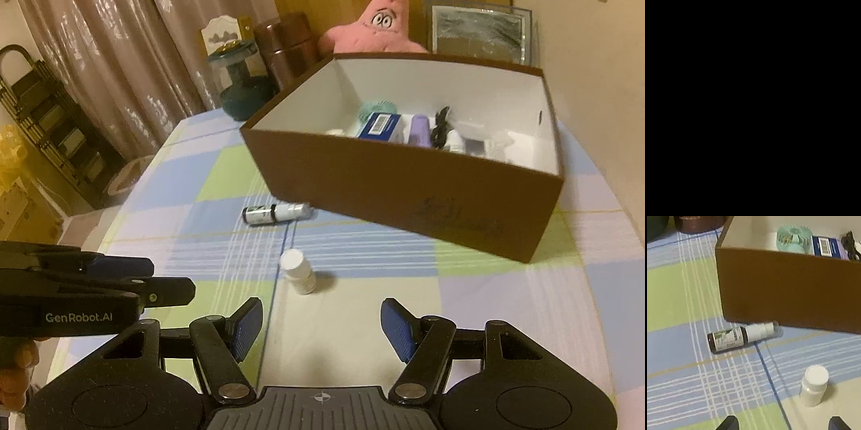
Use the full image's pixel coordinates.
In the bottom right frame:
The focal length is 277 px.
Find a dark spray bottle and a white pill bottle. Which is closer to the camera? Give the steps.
Dark spray bottle: pixel (739, 337), depth: about 32.9 cm
White pill bottle: pixel (813, 385), depth: about 27.1 cm
Depths: 27.1 < 32.9
Closer: white pill bottle
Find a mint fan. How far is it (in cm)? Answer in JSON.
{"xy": [792, 237], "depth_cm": 43.6}
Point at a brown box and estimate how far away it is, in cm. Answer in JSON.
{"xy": [839, 293], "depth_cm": 31.0}
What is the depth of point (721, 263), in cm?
28.5
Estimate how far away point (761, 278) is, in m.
0.299
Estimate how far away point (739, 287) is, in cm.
31.3
